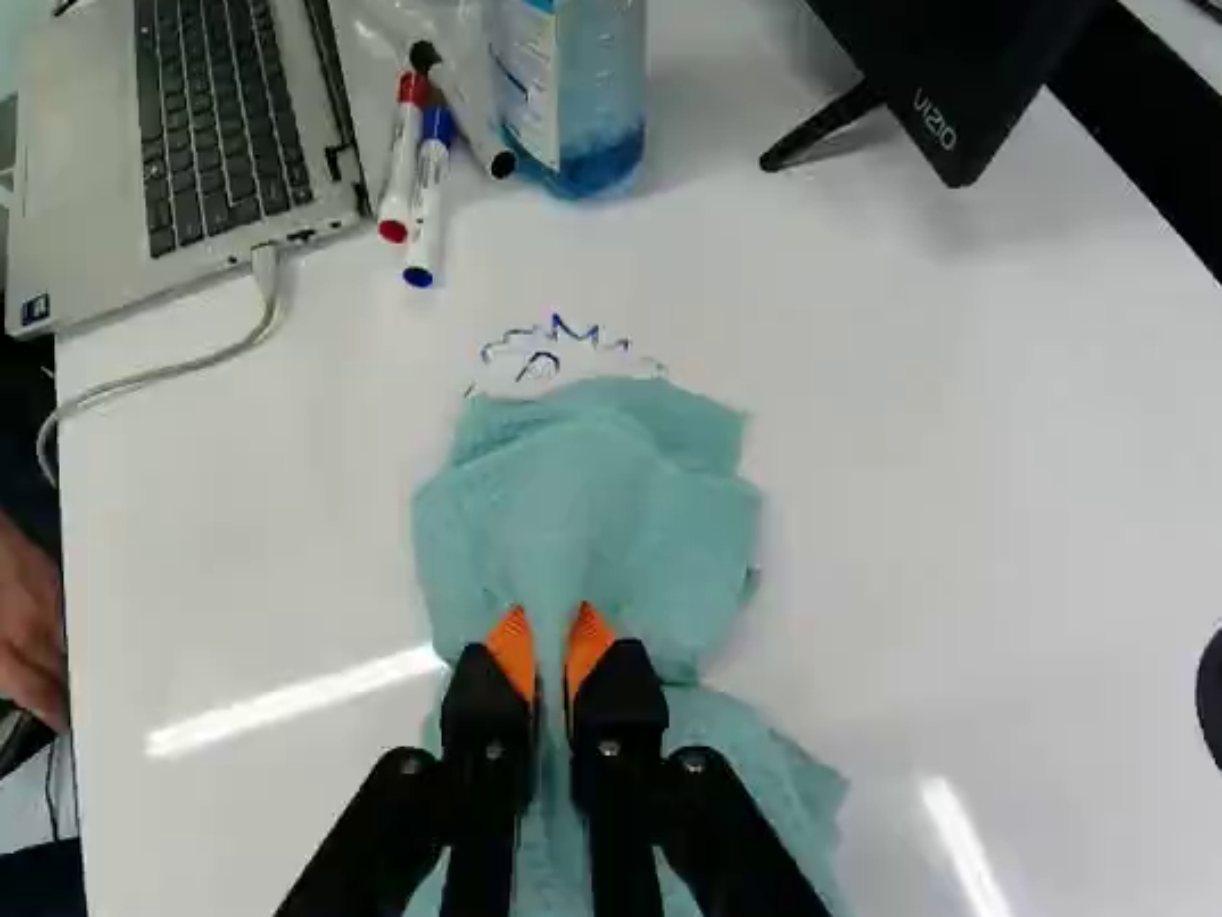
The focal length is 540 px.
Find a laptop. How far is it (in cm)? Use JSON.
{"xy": [187, 139], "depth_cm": 33.8}
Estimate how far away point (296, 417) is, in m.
0.283
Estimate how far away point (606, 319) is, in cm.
28.2
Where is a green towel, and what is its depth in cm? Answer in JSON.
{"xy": [597, 492], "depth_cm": 18.9}
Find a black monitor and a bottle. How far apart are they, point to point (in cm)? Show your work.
Black monitor: pixel (956, 44), depth ≈ 21.2 cm
Bottle: pixel (565, 21), depth ≈ 22.2 cm
Offset across the image ≈ 15.9 cm
Depth offset = 22.2 − 21.2 = 1.0 cm
Straight-line distance = √(offset across the image² + depth offset²) = √(15.9² + 1.0²) = 15.9 cm
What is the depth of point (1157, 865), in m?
0.190
